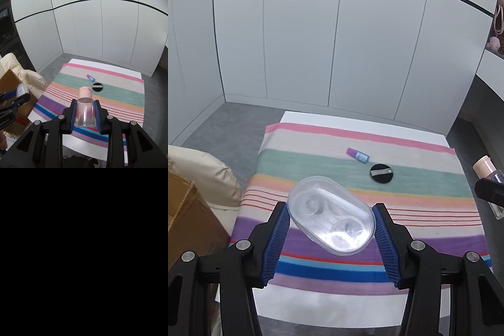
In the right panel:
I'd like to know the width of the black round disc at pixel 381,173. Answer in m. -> Around 0.056 m, I'd say.
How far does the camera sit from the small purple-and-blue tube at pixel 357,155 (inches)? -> It's 18.2 in away.
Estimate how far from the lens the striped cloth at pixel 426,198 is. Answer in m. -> It's 0.407 m away.
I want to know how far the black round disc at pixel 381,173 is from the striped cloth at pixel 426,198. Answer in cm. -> I'd say 12.3 cm.
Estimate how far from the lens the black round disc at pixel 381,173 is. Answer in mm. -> Estimated at 430 mm.
